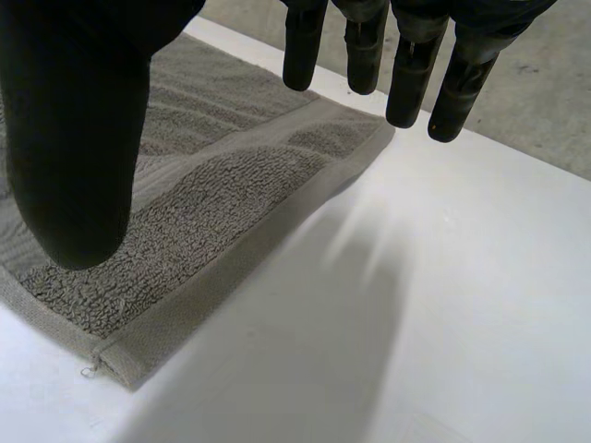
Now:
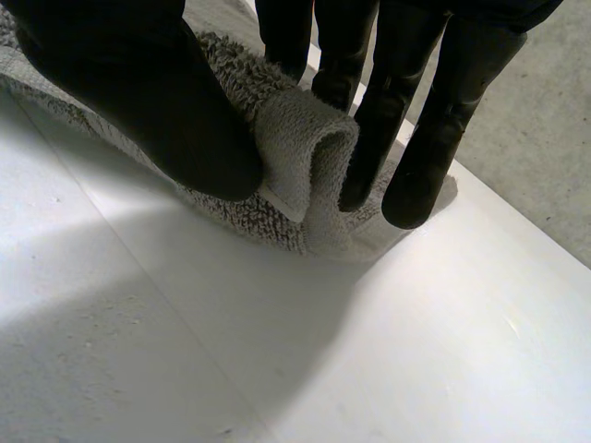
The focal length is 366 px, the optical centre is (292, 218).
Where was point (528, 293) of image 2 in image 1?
[461, 190]
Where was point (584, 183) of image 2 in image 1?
[498, 81]
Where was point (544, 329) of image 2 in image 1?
[475, 213]
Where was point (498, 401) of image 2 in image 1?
[436, 271]
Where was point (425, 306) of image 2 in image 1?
[371, 225]
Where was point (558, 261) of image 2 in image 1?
[492, 155]
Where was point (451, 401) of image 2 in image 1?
[399, 280]
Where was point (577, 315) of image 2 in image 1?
[507, 194]
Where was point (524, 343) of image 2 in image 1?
[456, 228]
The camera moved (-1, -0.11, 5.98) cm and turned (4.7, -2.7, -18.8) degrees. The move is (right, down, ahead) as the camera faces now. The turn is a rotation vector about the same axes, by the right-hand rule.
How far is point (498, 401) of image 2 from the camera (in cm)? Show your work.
Match in image 1: (436, 271)
Lens distortion: small
With the camera's turn undone = (436, 271) rotated by (-4.7, 2.7, 18.8) degrees = (428, 351)
Parallax in x = 428 − 498 = -70 px
Pixels from centre = 428 − 292 = 136 px
Depth = (focal length × move right − pixels from centre × move ahead) ÷ parallax = (366 × (-1) − 136 × 5.98) ÷ (-70) = (-366 − 813.28) ÷ (-70) = -1179.28 ÷ (-70) = 16.8 cm
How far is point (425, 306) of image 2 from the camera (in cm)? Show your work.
Match in image 1: (371, 225)
Lens distortion: small
With the camera's turn undone = (371, 225) rotated by (-4.7, 2.7, 18.8) degrees = (378, 283)
Parallax in x = 378 − 425 = -47 px
Pixels from centre = 378 − 292 = 86 px
Depth = (focal length × move right − pixels from centre × move ahead) ÷ parallax = (366 × (-1) − 86 × 5.98) ÷ (-47) = (-366 − 514.28) ÷ (-47) = -880.28 ÷ (-47) = 18.7 cm
